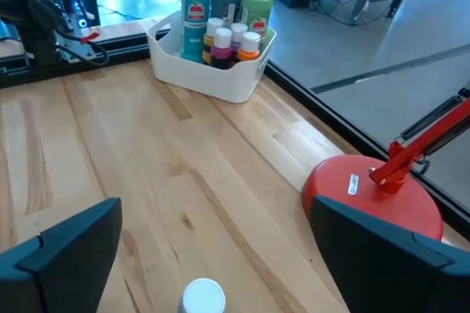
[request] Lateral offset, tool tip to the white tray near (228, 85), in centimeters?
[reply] Looks like 4.0 centimeters right.
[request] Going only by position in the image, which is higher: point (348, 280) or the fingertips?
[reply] In the image, the fingertips appear higher than point (348, 280).
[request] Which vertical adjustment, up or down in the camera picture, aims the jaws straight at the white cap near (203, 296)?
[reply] That's a move down.
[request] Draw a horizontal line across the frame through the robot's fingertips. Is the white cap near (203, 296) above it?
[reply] No.
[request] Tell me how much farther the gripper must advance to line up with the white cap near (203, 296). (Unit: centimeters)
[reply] About 4.7 centimeters.
